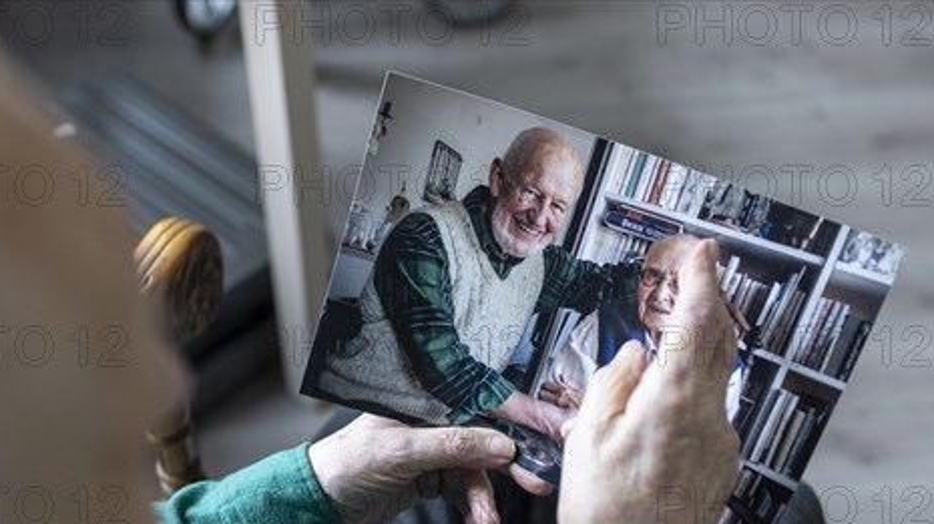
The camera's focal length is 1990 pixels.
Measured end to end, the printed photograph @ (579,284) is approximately 12 inches.
